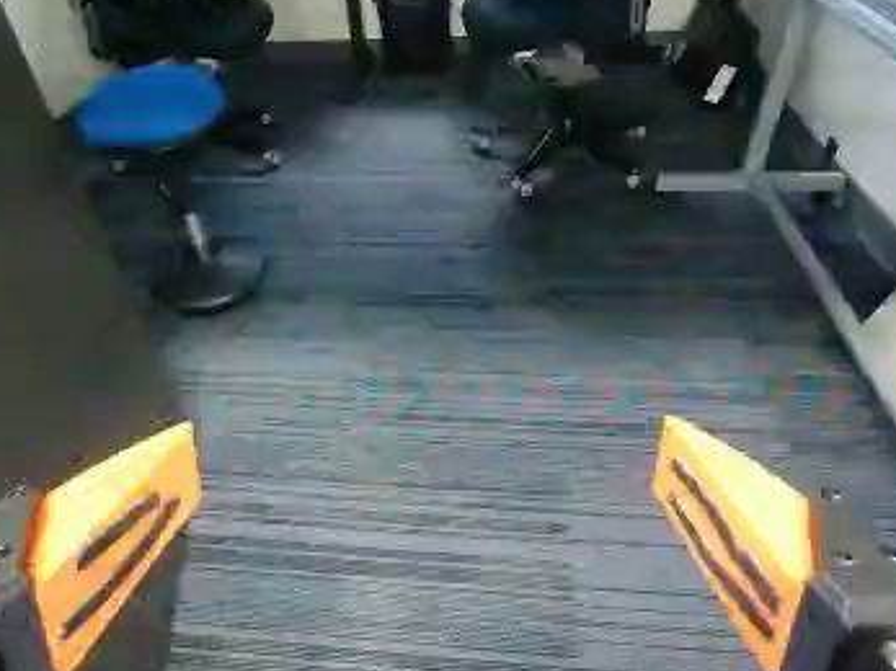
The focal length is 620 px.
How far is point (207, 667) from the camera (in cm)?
96.4
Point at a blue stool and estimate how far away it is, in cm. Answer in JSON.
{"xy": [148, 117], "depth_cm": 131.4}
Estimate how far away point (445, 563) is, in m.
1.07
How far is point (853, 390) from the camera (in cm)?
130.3
